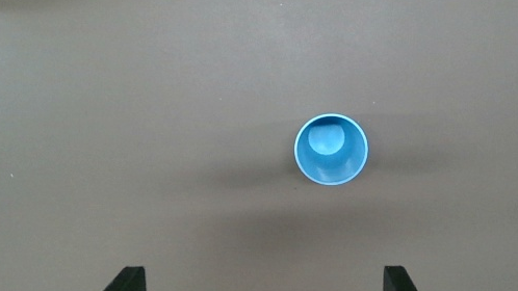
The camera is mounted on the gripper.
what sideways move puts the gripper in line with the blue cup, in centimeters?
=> Estimate: 6.2cm right.
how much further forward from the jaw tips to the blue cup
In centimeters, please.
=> 37.0cm along the approach axis.
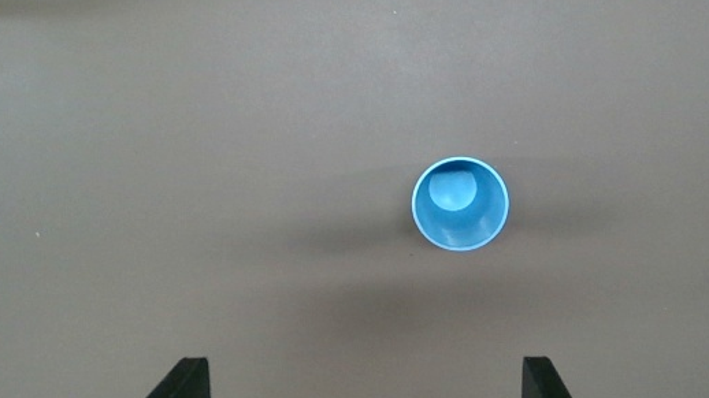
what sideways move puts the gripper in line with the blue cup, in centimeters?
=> Estimate: 6.8cm right.
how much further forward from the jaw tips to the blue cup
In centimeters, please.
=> 36.9cm along the approach axis.
